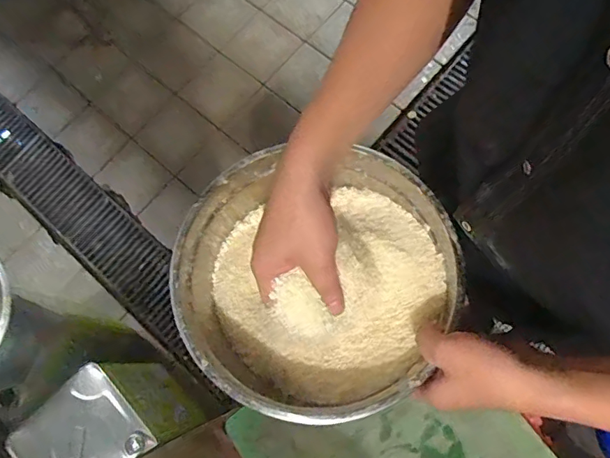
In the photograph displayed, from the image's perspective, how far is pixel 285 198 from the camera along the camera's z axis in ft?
1.288

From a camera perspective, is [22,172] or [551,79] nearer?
[551,79]

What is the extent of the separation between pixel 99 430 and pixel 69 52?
4.015ft

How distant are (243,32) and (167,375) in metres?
1.155

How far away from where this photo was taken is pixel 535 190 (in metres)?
0.300

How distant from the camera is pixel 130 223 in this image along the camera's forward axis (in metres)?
1.495

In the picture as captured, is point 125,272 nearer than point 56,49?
Yes

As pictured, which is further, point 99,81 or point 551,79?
point 99,81

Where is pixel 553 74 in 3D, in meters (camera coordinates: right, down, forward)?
(0.134, -0.084, 0.256)

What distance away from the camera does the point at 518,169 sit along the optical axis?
0.312 metres

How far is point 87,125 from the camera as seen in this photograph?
4.950 ft

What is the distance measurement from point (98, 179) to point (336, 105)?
131.7cm

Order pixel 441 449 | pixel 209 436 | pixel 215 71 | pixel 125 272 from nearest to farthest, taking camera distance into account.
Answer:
1. pixel 441 449
2. pixel 209 436
3. pixel 125 272
4. pixel 215 71

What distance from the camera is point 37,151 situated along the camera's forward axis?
61.56 inches

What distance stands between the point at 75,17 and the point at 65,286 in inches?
38.52

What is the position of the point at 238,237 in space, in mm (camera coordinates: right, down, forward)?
(-75, 10, 535)

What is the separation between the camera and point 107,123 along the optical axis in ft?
4.935

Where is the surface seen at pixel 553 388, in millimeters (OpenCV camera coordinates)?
(179, 115, 342)

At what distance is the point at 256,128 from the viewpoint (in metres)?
1.605

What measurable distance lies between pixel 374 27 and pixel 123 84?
4.434ft

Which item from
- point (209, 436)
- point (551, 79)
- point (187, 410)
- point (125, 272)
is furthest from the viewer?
point (125, 272)

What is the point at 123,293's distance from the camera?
1.429 m

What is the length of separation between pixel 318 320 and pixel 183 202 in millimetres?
1170
